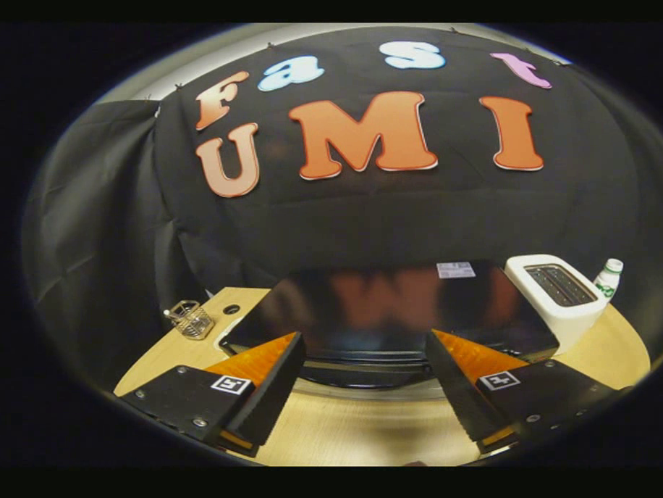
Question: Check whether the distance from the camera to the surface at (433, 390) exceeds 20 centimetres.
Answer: yes

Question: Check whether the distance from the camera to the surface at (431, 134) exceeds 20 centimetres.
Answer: yes

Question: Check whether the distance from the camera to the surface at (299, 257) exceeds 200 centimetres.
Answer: no

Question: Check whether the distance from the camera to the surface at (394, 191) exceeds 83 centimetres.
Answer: no

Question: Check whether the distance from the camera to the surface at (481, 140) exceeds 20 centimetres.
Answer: yes

